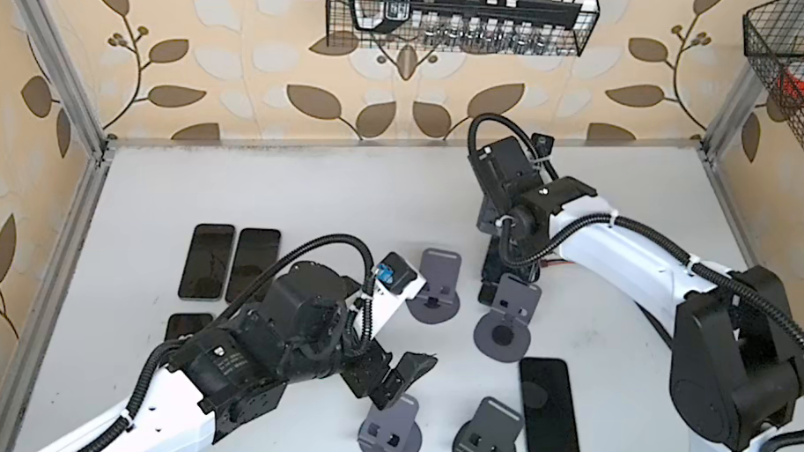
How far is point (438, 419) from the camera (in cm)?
89.3
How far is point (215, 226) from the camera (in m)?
1.097
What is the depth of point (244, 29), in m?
1.075
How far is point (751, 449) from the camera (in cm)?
54.6
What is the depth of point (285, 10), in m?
1.038
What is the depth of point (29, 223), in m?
1.029
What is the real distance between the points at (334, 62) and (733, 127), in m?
0.746
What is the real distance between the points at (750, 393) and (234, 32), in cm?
88.9
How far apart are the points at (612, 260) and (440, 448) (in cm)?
39.4
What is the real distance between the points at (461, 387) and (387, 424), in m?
0.150
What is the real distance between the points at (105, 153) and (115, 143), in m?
0.031
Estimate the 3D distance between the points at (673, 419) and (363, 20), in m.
0.628
